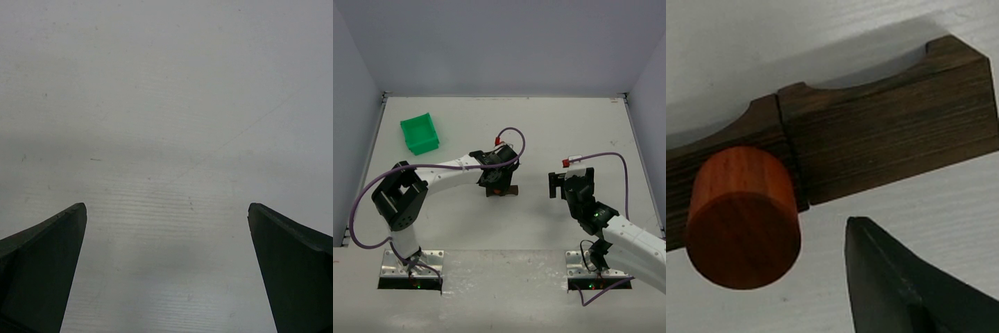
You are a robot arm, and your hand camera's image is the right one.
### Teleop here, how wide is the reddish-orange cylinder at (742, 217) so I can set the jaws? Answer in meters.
0.03 m

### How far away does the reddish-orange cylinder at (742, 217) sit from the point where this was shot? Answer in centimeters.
14 cm

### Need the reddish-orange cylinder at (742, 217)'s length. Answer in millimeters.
40 mm

